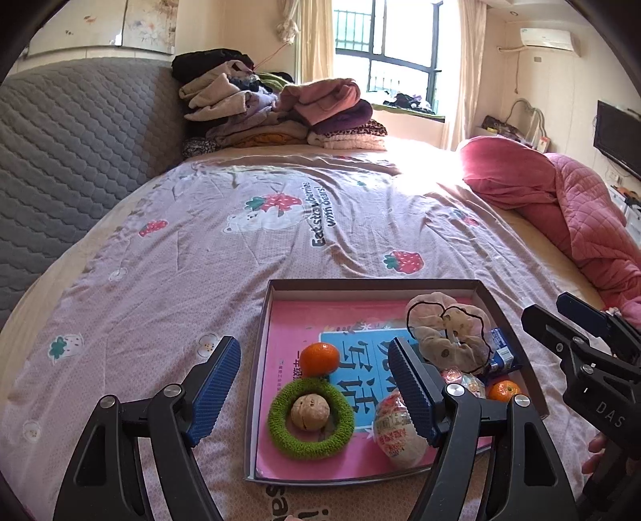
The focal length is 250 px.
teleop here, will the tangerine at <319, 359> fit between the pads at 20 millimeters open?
No.
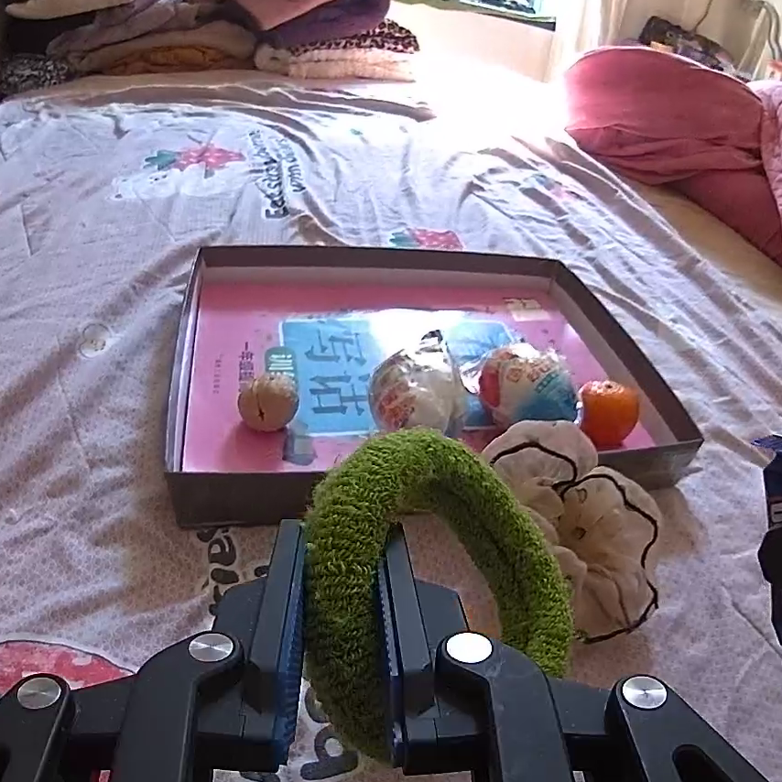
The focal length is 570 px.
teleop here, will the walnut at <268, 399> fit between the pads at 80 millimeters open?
Yes.
